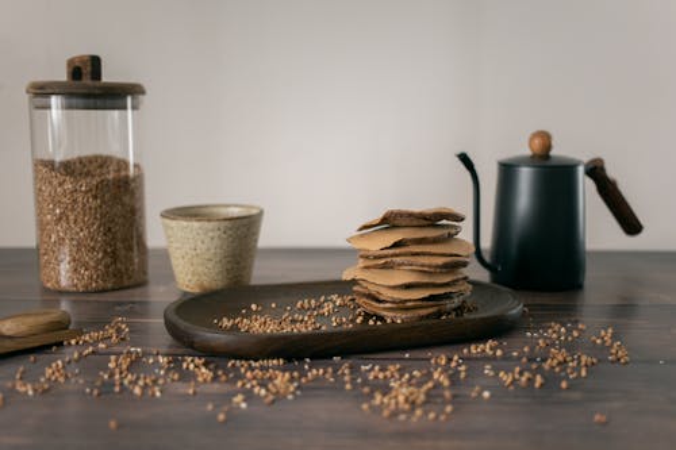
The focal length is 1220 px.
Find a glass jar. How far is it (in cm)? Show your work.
Location: (88, 180)
Endpoints: (80, 58), (93, 291)
Apparent span = √((93 - 80)² + (291 - 58)²) = 233 px
Physical span ≈ 20.7 cm
Depth = focal length × physical span / apparent span = 1220 × 20.7 / 233 = 108.4 cm
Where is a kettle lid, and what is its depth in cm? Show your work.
Location: (541, 154)
Endpoints: (500, 160), (582, 161)
Apparent span = √((582 - 500)² + (161 - 160)²) = 82 px
Physical span ≈ 7.3 cm
Depth = focal length × physical span / apparent span = 1220 × 7.3 / 82 = 108.6 cm
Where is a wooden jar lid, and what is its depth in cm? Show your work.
Location: (85, 81)
Endpoints: (30, 83), (142, 85)
Apparent span = √((142 - 30)² + (85 - 83)²) = 112 px
Physical span ≈ 9.9 cm
Depth = focal length × physical span / apparent span = 1220 × 9.9 / 112 = 107.8 cm
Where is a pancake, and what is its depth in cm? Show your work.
Location: (403, 277)
Endpoints: (342, 275), (465, 277)
Apparent span = √((465 - 342)² + (277 - 275)²) = 123 px
Physical span ≈ 9.6 cm
Depth = focal length × physical span / apparent span = 1220 × 9.6 / 123 = 95.2 cm
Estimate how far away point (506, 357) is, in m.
0.903
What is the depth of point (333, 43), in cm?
127.3
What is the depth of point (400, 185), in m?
1.305
